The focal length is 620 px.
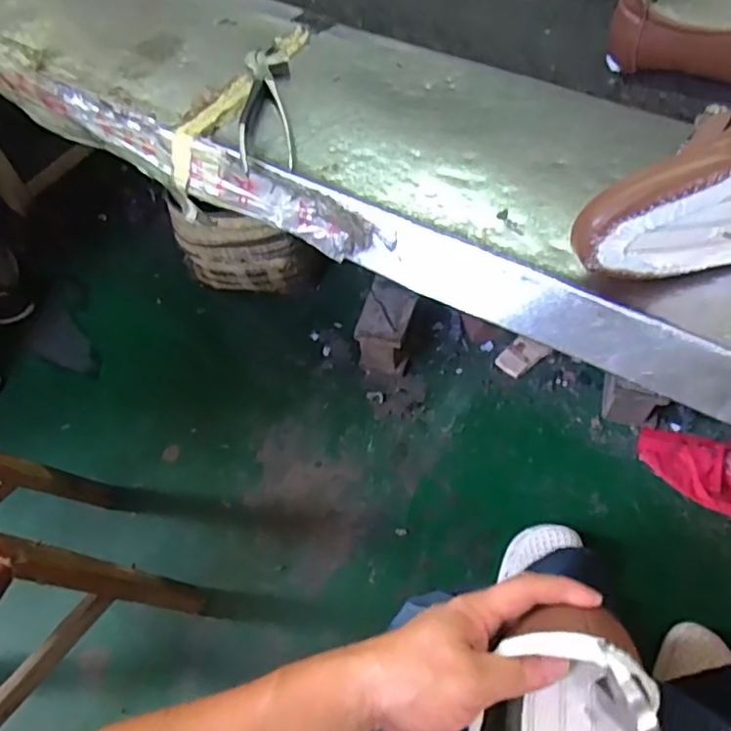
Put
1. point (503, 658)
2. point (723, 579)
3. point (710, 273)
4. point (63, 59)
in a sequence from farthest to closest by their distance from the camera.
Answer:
point (723, 579), point (63, 59), point (710, 273), point (503, 658)

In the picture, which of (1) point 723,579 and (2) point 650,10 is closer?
(2) point 650,10

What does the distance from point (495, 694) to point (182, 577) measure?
0.81 meters

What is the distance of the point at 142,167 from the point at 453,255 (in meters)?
0.36

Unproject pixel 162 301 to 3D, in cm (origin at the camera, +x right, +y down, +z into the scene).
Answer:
(-46.0, -14.5, 140.3)

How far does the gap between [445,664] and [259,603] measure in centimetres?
73.5

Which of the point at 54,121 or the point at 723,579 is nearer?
the point at 54,121

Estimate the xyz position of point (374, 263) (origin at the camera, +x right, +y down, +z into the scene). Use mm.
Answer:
(8, -85, 516)

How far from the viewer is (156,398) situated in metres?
1.23

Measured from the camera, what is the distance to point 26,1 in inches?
30.09

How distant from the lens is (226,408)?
1.21 m

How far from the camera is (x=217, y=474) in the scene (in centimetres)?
112.6

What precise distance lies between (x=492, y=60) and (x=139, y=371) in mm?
913

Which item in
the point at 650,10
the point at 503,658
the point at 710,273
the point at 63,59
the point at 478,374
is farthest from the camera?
the point at 478,374

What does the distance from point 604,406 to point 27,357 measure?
3.738 feet

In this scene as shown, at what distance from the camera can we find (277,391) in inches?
48.96

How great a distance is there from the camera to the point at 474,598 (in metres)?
0.38

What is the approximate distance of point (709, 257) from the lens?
423 millimetres

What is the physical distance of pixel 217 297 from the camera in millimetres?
1387

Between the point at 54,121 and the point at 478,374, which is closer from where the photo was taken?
the point at 54,121

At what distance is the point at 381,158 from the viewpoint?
0.55 metres

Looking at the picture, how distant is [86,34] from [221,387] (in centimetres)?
68.1

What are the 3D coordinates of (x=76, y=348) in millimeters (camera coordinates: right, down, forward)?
(-604, -36, 1293)
